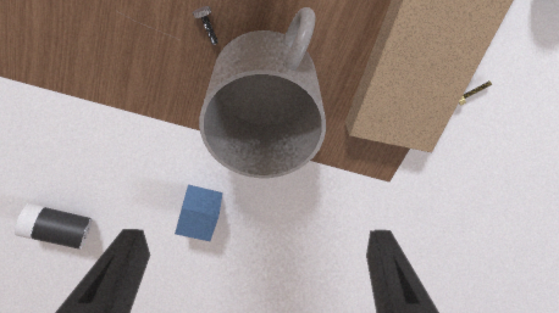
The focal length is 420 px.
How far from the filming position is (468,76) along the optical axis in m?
0.335

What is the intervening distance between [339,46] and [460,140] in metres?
0.159

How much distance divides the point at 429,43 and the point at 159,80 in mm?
225

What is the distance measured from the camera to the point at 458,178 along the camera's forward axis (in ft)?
1.415

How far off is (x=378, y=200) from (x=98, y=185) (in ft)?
0.951

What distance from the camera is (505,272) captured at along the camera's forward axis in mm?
519

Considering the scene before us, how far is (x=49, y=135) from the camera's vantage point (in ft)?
1.301

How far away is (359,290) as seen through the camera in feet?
1.751

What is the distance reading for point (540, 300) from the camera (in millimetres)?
553

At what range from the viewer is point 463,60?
32.7 cm

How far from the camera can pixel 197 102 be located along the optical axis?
378 millimetres

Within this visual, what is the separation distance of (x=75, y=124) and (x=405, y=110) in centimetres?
29.6

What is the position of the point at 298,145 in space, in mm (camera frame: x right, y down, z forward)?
(16, -9, 340)

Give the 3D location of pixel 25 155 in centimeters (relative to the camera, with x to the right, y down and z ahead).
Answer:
(-24.1, -0.1, 40.9)
